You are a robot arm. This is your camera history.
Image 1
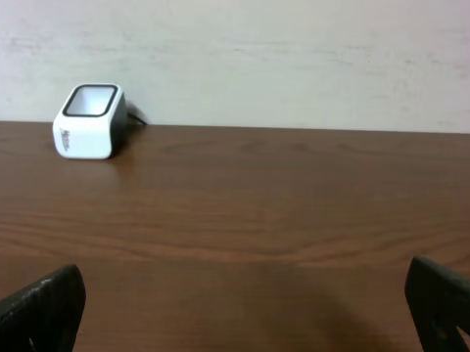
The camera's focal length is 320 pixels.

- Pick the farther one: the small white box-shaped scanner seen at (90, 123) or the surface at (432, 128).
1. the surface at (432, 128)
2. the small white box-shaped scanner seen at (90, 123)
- 1
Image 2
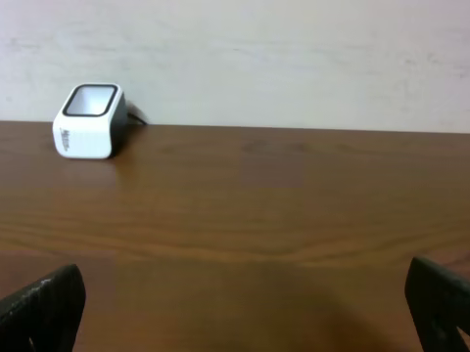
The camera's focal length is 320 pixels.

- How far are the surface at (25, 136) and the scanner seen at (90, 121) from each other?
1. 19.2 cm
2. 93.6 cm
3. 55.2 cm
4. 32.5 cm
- 1
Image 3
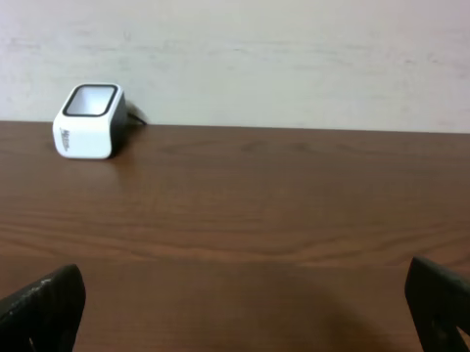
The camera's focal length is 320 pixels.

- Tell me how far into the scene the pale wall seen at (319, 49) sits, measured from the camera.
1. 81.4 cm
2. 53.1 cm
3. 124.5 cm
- 2
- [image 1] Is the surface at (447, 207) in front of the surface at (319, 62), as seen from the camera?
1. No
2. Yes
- 2
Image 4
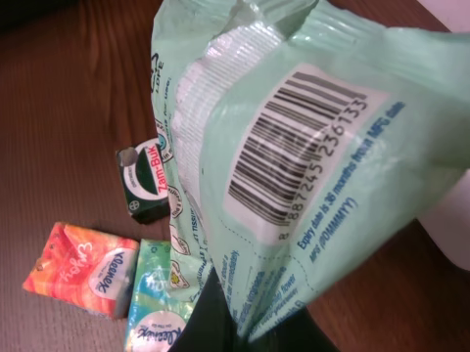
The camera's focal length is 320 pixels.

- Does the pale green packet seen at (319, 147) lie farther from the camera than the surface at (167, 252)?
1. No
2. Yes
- 1
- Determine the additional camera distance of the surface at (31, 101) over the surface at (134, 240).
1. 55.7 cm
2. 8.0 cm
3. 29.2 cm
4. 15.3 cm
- 2
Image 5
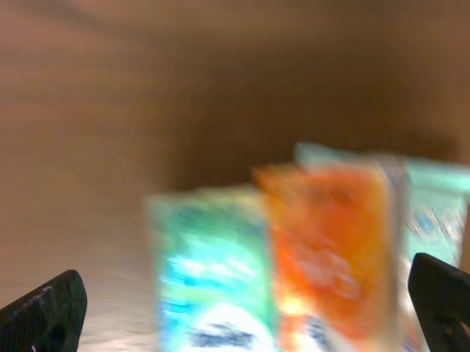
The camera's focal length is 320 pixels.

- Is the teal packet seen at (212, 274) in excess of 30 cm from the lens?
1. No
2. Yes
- 1
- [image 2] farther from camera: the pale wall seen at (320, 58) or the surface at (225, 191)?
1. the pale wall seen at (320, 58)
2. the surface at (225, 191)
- 1
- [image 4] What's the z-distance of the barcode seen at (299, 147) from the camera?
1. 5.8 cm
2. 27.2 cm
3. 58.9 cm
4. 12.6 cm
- 1
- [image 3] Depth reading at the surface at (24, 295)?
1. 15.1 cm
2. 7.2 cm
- 2
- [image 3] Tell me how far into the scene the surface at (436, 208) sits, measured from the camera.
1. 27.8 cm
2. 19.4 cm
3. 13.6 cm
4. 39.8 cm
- 4
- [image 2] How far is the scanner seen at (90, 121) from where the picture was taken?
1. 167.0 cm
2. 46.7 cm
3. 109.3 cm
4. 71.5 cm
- 2
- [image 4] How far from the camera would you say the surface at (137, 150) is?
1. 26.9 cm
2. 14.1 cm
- 1
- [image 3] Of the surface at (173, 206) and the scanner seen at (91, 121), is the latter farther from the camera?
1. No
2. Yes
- 2
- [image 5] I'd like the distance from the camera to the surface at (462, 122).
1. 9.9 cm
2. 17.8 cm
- 2
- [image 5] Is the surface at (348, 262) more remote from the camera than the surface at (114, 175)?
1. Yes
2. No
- 2
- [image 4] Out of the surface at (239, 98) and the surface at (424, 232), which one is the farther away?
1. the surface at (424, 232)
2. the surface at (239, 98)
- 1
